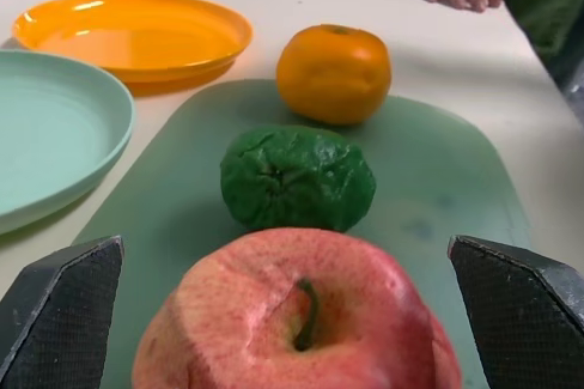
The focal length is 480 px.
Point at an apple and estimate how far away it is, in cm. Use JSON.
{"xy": [296, 370], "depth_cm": 9.5}
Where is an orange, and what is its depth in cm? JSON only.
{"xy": [333, 71], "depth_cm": 28.0}
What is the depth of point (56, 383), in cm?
6.8
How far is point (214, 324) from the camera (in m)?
0.10
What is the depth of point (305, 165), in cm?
18.8
